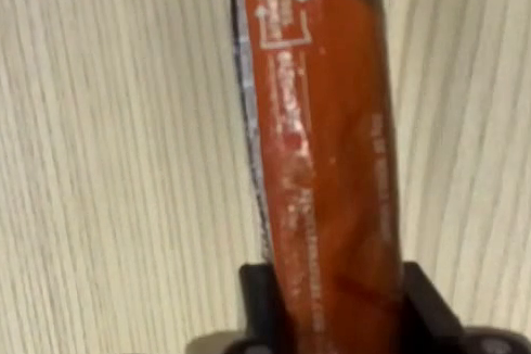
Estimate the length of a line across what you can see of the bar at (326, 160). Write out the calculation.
True size ~ 2.6 cm
Endpoints: (252, 167), (394, 155)
Size in the image = sqrt((394 - 252)**2 + (167 - 155)**2) = 143 px
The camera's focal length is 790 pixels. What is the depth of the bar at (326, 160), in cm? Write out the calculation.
Depth = focal length * true size / size in the image = 790 * 2.6 / 143 = 14.4 cm
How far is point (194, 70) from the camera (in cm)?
26.3
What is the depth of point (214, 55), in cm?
26.1
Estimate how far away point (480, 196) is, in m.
0.262
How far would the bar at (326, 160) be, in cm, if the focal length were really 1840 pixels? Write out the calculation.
Depth = focal length * true size / size in the image = 1840 * 2.6 / 143 = 33.5 cm
